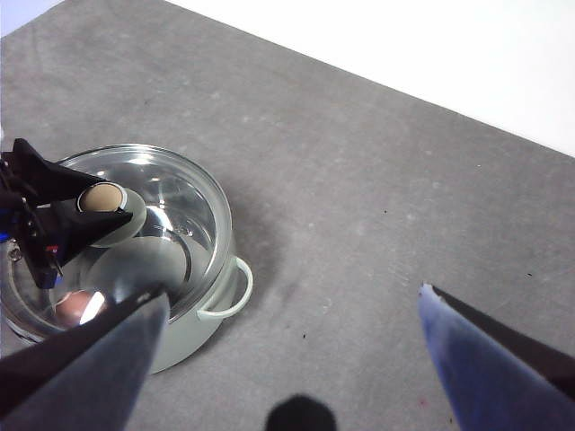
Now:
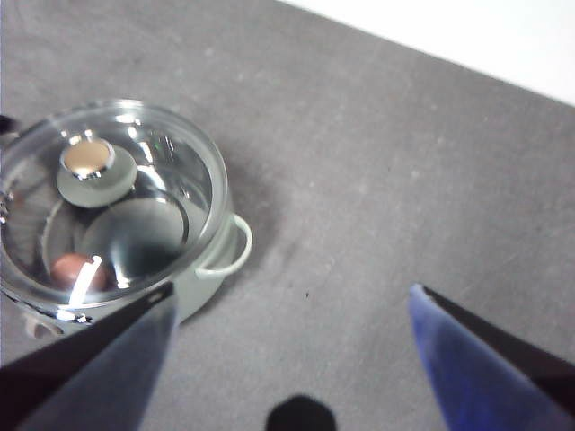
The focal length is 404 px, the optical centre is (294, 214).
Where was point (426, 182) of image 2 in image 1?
[421, 226]
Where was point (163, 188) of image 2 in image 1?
[170, 227]
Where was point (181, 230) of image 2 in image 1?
[184, 269]
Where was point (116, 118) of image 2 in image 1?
[129, 160]
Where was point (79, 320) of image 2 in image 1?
hidden
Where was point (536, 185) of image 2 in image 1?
[528, 231]
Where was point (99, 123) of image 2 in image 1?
[112, 164]
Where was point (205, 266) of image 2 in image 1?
[206, 307]
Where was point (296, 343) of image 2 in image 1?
[293, 385]
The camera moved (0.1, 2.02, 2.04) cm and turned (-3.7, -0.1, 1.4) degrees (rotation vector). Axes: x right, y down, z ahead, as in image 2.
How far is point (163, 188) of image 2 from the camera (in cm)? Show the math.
In image 1: (170, 227)
Lens distortion: small
Without the rotation = (170, 227) rotated by (3.7, 0.1, -1.4) degrees = (171, 204)
Disparity in y = 204 - 188 = 16 px
Pixels from centre = 204 - 214 = -10 px
Depth = (focal length · move down - pixels from centre · move ahead) / disparity = (404 · 2.02 - (-10) · 2.04) / 16 = (816.08 - (-20.4)) / 16 = 836.48 / 16 = 52.3 cm
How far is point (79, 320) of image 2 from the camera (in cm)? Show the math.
In image 1: hidden, so can't triangulate
Depth by eye ≈ 36.2 cm
